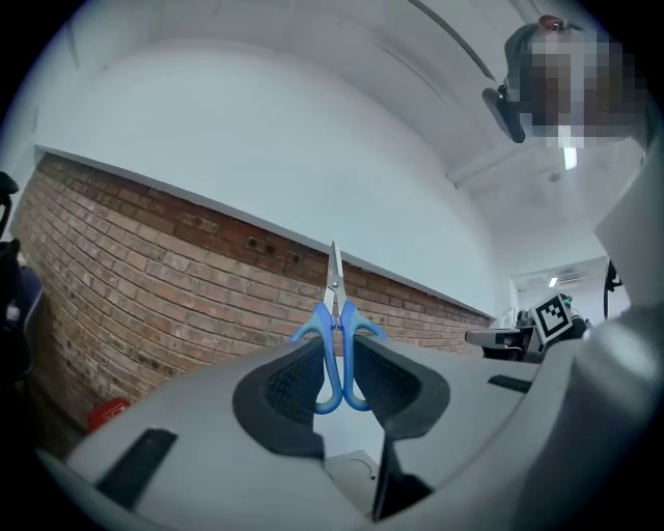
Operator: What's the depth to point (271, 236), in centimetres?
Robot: 65.2cm
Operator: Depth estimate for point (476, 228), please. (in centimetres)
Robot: 173.5cm
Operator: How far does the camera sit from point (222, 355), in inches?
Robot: 18.9in
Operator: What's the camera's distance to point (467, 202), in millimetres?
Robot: 1742mm
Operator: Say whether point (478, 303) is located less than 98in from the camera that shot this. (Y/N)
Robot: Y
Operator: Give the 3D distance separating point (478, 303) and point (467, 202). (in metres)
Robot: 1.380m
